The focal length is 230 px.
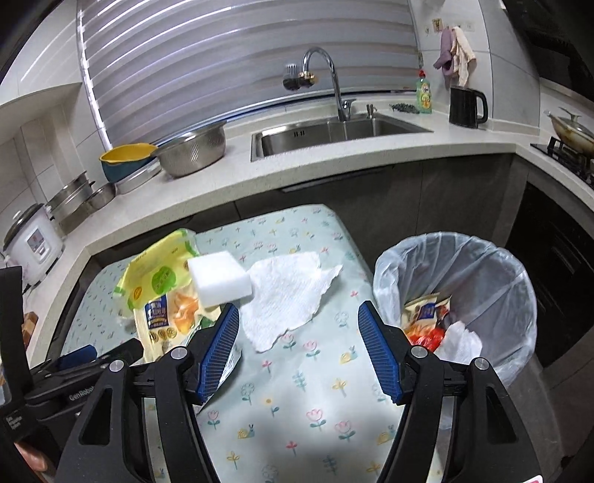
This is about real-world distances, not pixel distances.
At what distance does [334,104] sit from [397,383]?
1087 mm

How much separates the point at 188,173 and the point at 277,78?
61.3cm

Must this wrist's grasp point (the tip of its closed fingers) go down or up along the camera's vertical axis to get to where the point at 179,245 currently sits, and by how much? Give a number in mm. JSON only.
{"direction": "up", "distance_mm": 43}

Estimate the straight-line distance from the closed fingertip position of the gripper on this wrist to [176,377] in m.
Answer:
0.080

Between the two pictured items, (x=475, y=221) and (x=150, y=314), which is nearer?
(x=150, y=314)

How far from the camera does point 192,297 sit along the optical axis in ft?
1.015

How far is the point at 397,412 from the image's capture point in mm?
163

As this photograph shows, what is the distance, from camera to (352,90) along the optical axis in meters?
0.890

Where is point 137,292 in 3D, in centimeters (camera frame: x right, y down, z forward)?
(-23.0, 6.1, 26.8)

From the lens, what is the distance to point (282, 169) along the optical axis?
479 mm

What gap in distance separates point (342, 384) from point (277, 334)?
3.84 inches

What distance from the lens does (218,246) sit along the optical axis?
0.423 metres

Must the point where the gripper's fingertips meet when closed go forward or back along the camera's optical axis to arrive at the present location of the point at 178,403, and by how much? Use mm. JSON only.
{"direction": "back", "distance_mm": 78}

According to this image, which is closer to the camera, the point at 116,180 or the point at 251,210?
the point at 251,210

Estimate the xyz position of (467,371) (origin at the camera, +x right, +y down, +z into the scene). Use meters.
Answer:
(0.066, 0.047, 0.062)

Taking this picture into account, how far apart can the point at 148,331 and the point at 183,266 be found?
0.423 ft

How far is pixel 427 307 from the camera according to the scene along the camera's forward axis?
40.7 centimetres

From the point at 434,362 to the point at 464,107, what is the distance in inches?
37.86

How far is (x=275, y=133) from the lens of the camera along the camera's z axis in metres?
0.861

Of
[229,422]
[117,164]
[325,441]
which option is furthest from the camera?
[117,164]

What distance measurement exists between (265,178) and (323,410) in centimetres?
44.0

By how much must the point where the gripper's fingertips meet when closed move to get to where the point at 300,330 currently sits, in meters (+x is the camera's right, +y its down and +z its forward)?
(0.002, 0.058, 0.129)

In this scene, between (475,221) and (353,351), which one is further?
(475,221)

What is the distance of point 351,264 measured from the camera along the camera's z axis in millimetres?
322

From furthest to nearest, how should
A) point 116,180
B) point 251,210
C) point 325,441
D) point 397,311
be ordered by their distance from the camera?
point 116,180 > point 251,210 > point 397,311 > point 325,441

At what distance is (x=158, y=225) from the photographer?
0.491m

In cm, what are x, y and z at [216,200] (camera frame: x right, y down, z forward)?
(-18.2, -11.1, 48.9)
